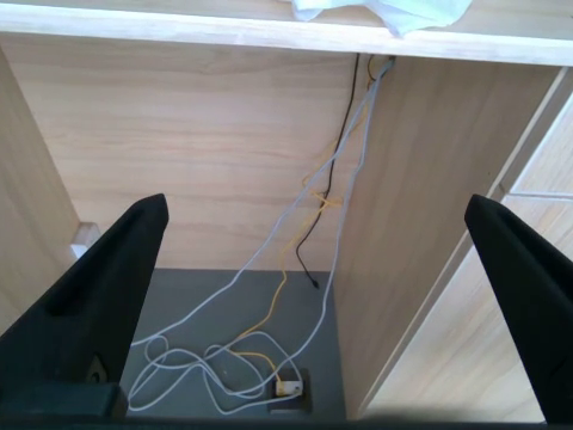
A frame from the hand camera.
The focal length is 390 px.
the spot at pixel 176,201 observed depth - 42.9 inches
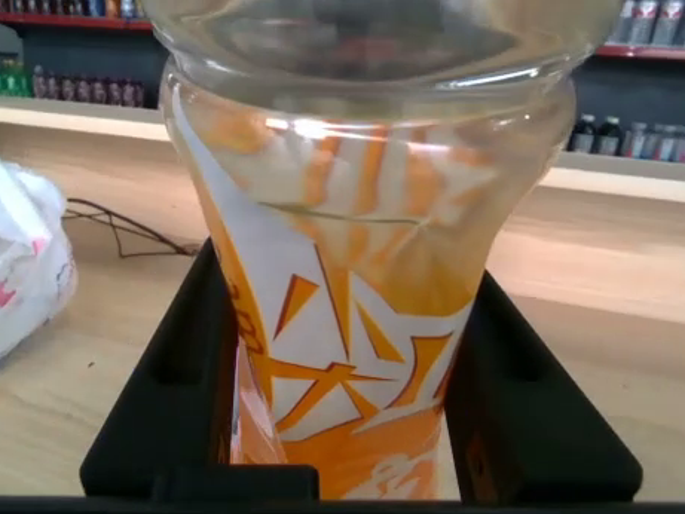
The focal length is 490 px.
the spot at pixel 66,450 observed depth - 12.3 inches
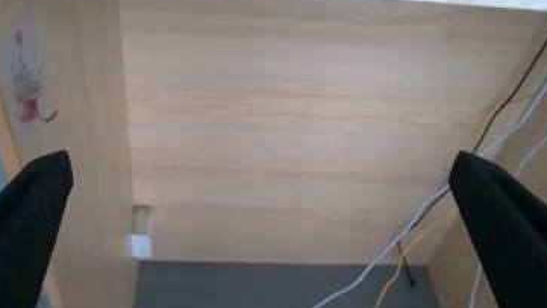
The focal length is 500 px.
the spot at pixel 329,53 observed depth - 34.7 inches
